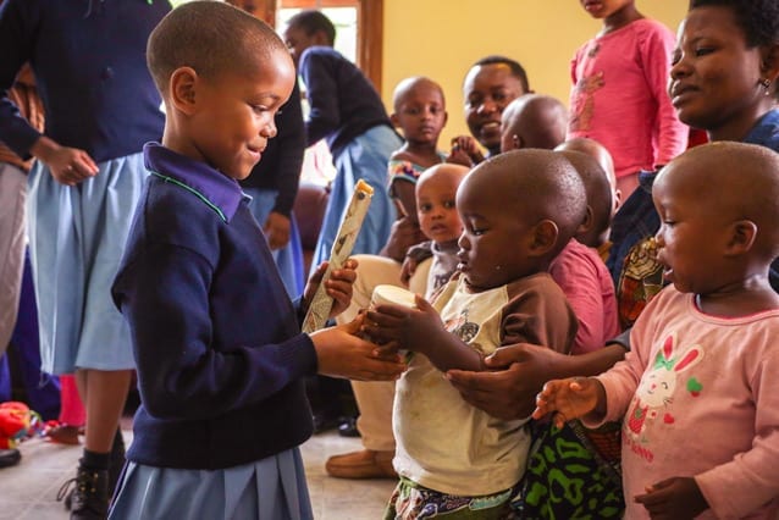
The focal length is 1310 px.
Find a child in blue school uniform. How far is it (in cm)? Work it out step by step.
Pixel: (343, 130)
Endpoints: (314, 10), (375, 252)
Apparent size = sqrt((375 - 314)**2 + (252 - 10)**2) = 250 px
Real size ~ 62.7 cm
Distance = focal length * real size / apparent size = 1310 * 62.7 / 250 = 328.5 cm
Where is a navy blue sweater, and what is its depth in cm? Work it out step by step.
Pixel: (208, 325)
Endpoints: (176, 154), (235, 464)
Apparent size = sqrt((235 - 176)**2 + (464 - 154)**2) = 316 px
Real size ~ 42.5 cm
Distance = focal length * real size / apparent size = 1310 * 42.5 / 316 = 176.2 cm
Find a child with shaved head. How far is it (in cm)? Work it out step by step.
Pixel: (474, 326)
Endpoints: (415, 516), (536, 150)
Apparent size = sqrt((536 - 415)**2 + (516 - 150)**2) = 385 px
Real size ~ 56.0 cm
Distance = focal length * real size / apparent size = 1310 * 56.0 / 385 = 190.5 cm
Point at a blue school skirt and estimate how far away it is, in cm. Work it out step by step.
Pixel: (81, 263)
Endpoints: (76, 368), (98, 165)
Apparent size = sqrt((98 - 76)**2 + (368 - 165)**2) = 204 px
Real size ~ 39.2 cm
Distance = focal length * real size / apparent size = 1310 * 39.2 / 204 = 251.7 cm
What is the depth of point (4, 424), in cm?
293.3
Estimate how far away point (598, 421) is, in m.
1.81
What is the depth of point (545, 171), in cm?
191.3
